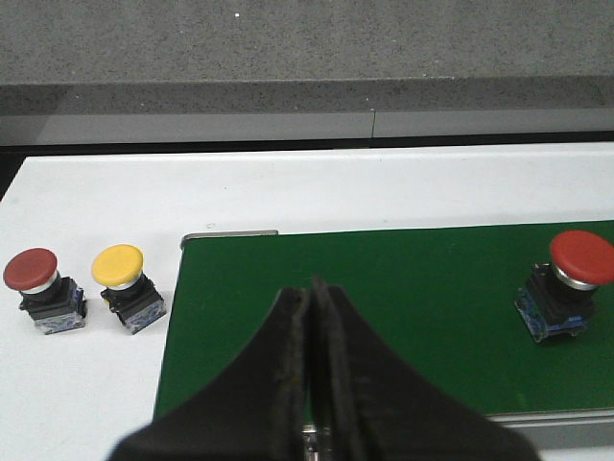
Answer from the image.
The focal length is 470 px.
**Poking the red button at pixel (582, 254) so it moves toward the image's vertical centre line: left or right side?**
Right.

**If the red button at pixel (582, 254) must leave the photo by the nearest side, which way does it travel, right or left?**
Right.

